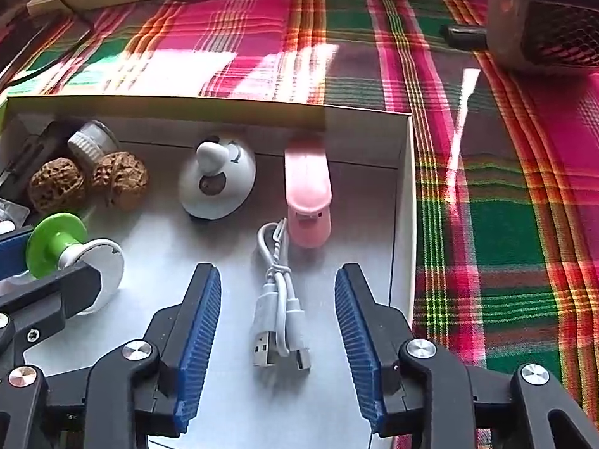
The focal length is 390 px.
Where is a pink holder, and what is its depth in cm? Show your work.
Position in the image: (306, 168)
Endpoints: (305, 138), (311, 247)
Apparent size = sqrt((311 - 305)^2 + (247 - 138)^2) = 109 px
Actual size: about 4.8 cm
Depth = focal length * actual size / apparent size = 390 * 4.8 / 109 = 17.2 cm
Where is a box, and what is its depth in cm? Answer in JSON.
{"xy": [285, 432], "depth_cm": 11.5}
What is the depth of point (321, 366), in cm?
13.0
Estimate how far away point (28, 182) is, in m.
0.18
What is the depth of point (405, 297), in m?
0.12
